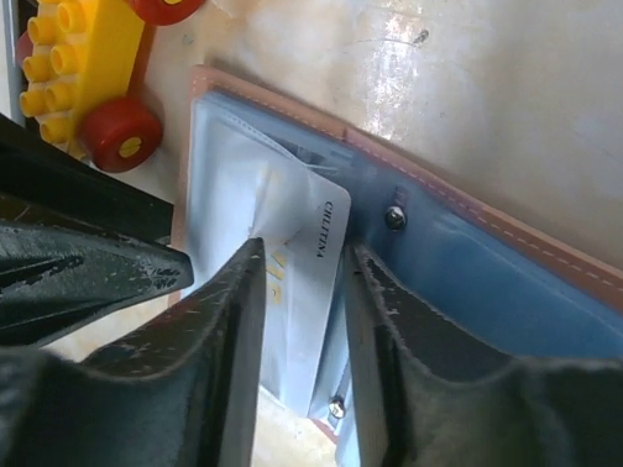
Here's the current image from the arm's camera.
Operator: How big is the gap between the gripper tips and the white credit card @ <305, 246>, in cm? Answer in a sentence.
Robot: The gap between the jaw tips and the white credit card @ <305, 246> is about 0.3cm.
